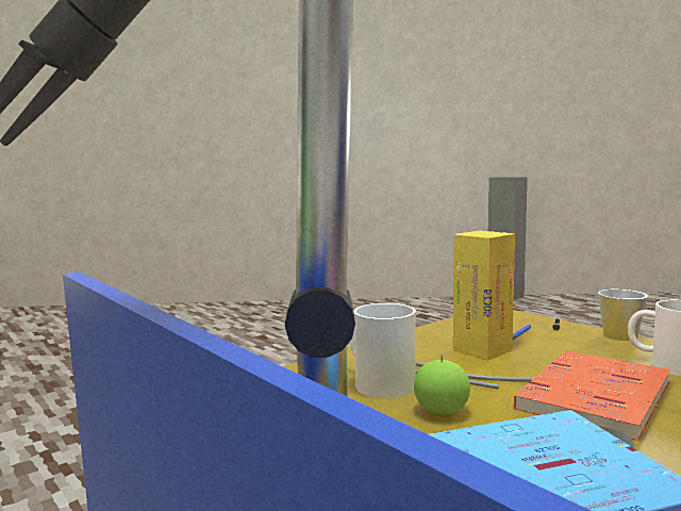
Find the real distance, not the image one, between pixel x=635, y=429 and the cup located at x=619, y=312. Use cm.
about 38.4 centimetres
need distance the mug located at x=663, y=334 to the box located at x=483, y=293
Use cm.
about 26.8 centimetres
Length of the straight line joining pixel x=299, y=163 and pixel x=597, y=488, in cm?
about 40.4 centimetres
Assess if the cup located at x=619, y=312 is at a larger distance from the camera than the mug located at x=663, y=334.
yes
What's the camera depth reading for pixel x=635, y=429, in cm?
about 63.5 centimetres
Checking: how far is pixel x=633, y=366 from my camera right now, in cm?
about 80.9 centimetres
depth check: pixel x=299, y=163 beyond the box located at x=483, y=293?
no
